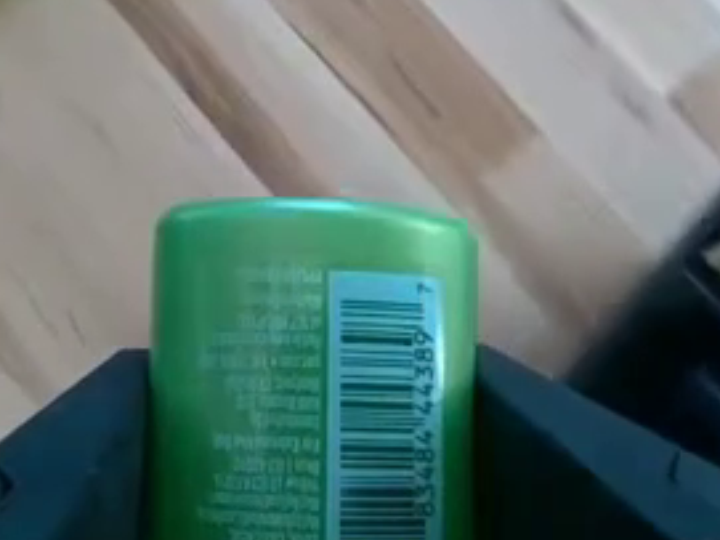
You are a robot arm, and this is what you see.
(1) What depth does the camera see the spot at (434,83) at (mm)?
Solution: 304 mm.
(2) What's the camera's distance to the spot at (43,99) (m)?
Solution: 0.267 m.
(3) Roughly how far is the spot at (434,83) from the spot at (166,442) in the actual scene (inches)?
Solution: 9.3 in.
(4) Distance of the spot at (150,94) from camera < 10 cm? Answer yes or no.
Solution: No.
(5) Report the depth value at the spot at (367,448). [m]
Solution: 0.085 m.
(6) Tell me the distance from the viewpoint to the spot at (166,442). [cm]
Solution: 8.8 cm.
